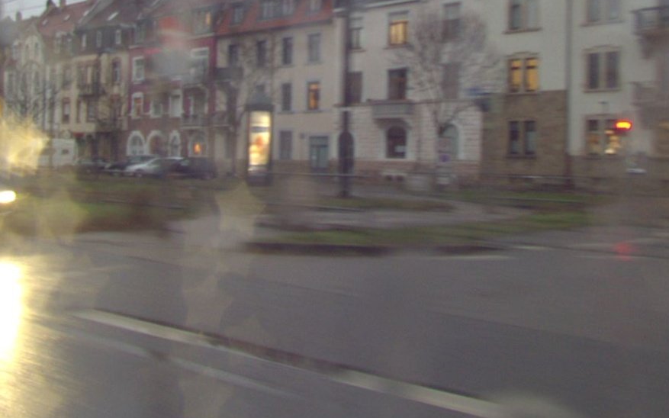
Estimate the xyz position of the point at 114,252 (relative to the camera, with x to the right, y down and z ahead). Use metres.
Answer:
(-3.05, 0.58, 10.43)

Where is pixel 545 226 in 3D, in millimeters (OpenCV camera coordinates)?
(3882, 279, 14642)

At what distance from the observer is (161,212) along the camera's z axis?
14.8 metres

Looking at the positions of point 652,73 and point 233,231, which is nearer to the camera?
point 233,231

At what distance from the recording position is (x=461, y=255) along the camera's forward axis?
10167mm

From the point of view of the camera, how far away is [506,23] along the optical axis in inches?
1677

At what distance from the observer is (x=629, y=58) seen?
127 ft

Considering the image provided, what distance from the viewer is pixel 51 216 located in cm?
1321

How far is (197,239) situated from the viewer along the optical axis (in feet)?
38.3

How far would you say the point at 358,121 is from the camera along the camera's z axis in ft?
163

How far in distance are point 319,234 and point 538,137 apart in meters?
33.1

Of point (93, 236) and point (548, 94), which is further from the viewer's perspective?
point (548, 94)

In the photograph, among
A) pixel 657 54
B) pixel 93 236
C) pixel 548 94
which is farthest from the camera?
pixel 548 94

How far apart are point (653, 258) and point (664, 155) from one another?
3074 centimetres

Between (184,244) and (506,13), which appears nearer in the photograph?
(184,244)

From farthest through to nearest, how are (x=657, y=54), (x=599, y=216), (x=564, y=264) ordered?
(x=657, y=54), (x=599, y=216), (x=564, y=264)

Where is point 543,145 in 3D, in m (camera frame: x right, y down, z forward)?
(11.05, -3.37, 41.55)

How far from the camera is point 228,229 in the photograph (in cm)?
1310

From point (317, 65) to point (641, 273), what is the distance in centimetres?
4424

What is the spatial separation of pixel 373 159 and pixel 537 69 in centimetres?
1204

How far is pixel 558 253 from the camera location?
1030 centimetres

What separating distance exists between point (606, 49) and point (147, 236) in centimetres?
3332

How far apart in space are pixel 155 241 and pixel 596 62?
1339 inches
